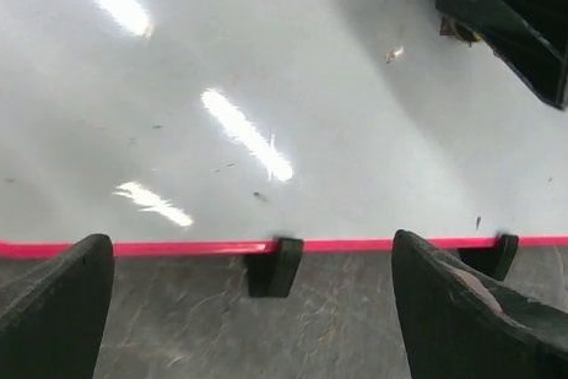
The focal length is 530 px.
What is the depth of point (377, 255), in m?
0.32
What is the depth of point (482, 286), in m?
0.10
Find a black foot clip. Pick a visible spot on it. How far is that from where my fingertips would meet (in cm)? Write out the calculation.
Where the fingertips would meet: pixel (250, 245), depth ≈ 14.9 cm
Black foot clip: pixel (272, 266), depth ≈ 25.7 cm
Ahead = object depth − fingertip depth = 25.7 − 14.9 = 10.8 cm
Right of the fingertips ≈ 0.9 cm
Down from the fingertips ≈ 2.4 cm
Distance = √(ahead² + right² + down²) = √(10.8² + 0.9² + 2.4²) = 11.1 cm
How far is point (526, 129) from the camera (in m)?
0.31
